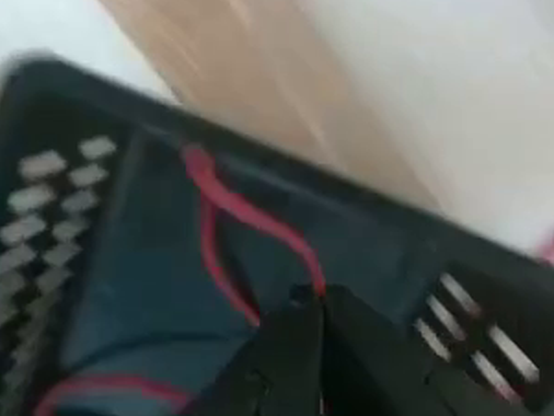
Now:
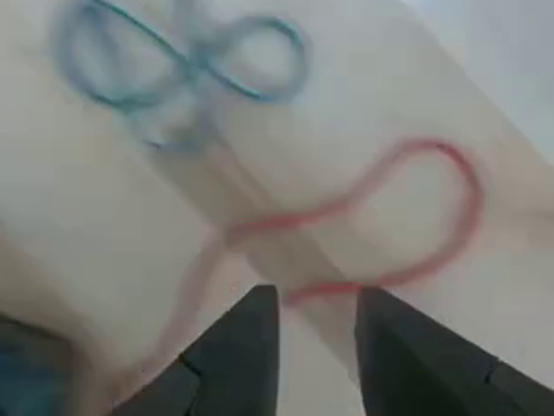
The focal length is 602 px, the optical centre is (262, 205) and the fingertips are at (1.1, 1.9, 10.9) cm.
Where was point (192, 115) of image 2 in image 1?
out of view
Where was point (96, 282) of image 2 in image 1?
[478, 159]
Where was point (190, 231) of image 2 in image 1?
out of view
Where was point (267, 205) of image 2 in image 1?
out of view
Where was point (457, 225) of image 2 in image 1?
out of view
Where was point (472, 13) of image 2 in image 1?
out of view
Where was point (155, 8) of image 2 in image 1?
out of view
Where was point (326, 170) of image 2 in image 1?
out of view
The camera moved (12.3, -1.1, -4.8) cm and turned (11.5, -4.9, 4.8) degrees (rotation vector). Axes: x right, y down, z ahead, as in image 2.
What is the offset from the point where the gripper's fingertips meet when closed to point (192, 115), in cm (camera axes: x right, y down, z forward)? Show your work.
Same point in image 1: out of view, so can't triangulate
Depth ≈ 18.7 cm
Right of the camera = (x - centre x) × depth / focal length = (192 - 262) × 18.7 / 602 = -2.2 cm
Down from the camera = (y - centre y) × depth / focal length = (115 - 205) × 18.7 / 602 = -2.8 cm
From the fingertips = (right, down, depth) - fingertips = (-2.2, -2.8, 18.7) - (1.1, 1.9, 10.9) = (-3.3, -4.7, 7.8) cm
Between the fingers? no
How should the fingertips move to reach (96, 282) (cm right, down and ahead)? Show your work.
Same point in image 1: (478, 159)
Lens distortion: small
Without the rotation = (478, 159) rotated by (-11.5, 4.9, -4.8) degrees = (539, 260)
Parallax in x = 539 - 96 = 443 px
Pixels from centre = 539 - 262 = 277 px
Depth = (focal length × move right - pixels from centre × move ahead) / parallax = (602 × 12.3 - 277 × (-4.8)) / 443 = (7404.6 - (-1329.6)) / 443 = 8734.2 / 443 = 19.7 cm
Right of the camera = (x - centre x) × depth / focal length = (96 - 262) × 19.7 / 602 = -5.4 cm
Down from the camera = (y - centre y) × depth / focal length = (282 - 205) × 19.7 / 602 = 2.5 cm
From the fingertips = (right, down, depth) - fingertips = (-5.4, 2.5, 19.7) - (1.1, 1.9, 10.9) = (-6.5, 0.6, 8.8) cm
Between the fingers? no
